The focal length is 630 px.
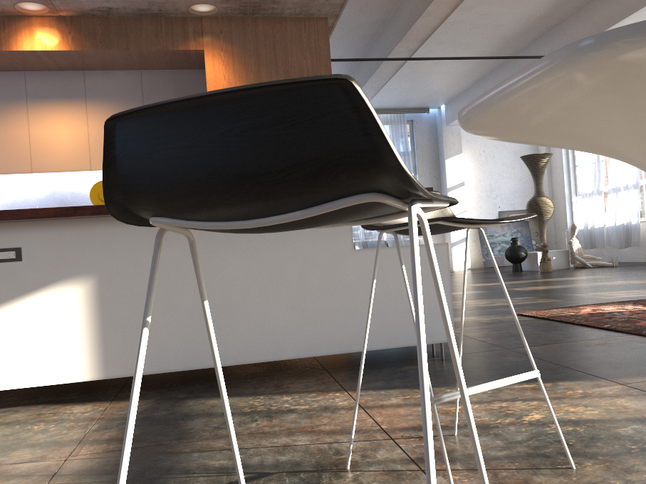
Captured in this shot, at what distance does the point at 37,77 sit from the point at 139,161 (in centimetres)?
564

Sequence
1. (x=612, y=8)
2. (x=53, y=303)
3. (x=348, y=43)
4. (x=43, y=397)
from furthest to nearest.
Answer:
(x=348, y=43)
(x=612, y=8)
(x=43, y=397)
(x=53, y=303)

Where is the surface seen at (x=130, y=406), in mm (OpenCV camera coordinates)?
(-237, 204, 791)

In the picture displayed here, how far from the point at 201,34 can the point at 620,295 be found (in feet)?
15.5

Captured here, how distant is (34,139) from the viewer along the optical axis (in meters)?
5.68

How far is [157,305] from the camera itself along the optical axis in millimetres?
3224

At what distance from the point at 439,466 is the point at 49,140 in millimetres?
4997

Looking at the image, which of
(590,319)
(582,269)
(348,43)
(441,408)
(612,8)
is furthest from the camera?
(582,269)

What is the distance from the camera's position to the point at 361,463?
6.30 ft

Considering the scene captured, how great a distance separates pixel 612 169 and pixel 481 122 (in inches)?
514

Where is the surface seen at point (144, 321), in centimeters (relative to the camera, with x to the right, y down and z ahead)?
(-23, 10, 81)

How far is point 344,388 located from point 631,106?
2.20 m

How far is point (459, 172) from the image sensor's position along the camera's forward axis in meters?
15.1

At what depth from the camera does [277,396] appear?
2955 millimetres

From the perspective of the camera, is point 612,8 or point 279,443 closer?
point 279,443

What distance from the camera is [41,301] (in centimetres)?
314

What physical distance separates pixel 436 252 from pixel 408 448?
161 cm

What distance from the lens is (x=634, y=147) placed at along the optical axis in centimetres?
120

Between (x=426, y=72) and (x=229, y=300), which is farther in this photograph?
(x=426, y=72)

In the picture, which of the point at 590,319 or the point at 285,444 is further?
the point at 590,319

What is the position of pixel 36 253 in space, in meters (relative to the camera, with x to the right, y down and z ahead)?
(-1.39, 0.06, 3.14)

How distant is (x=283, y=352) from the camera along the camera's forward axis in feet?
10.9

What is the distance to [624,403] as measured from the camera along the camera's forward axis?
2.32 m
